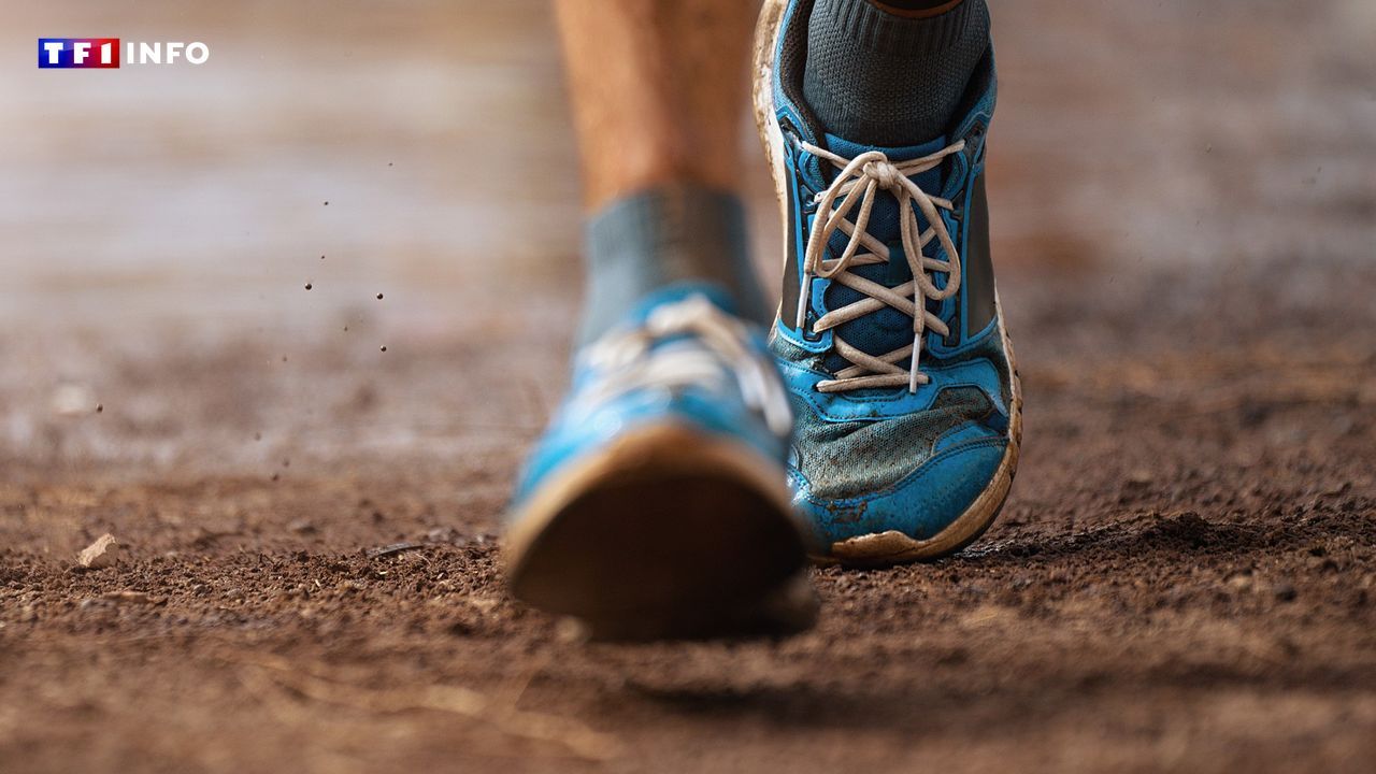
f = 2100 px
Give the depth of the grey sock at pixel [667, 253] relative to the camera. [m] about 0.78 meters
Give the 3D distance separating the blue running shoe at pixel [667, 484] and the white shoelace at pixel [877, 251]. [m] about 0.28 meters
Depth order question: does the shoe tongue at pixel [896, 270] come after the blue running shoe at pixel [667, 484] going away from the camera? yes
Could you estimate how far the white shoelace at pixel [877, 251] is from the camera? [m] about 0.96 meters
Let me check the distance from the shoe tongue at pixel [896, 270] to the grey sock at pixel [667, 253]. [m] about 0.22 meters
Say whether the surface at [832, 242] is located less than 0.5 meters from the camera that shot this. no
